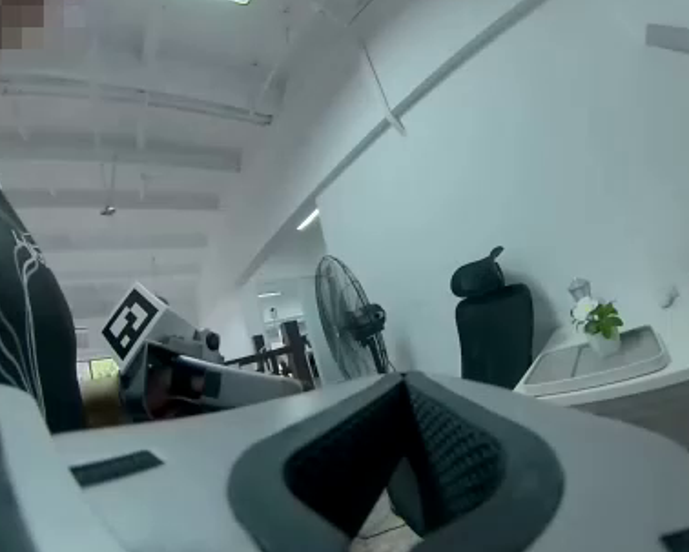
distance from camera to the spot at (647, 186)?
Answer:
~536 millimeters
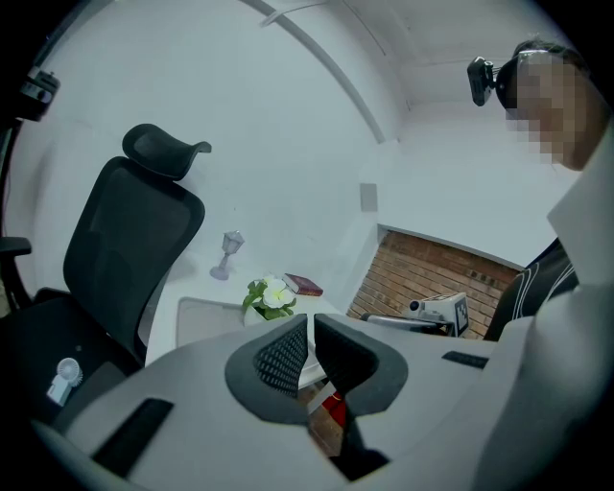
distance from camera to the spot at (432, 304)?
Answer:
~171 millimeters
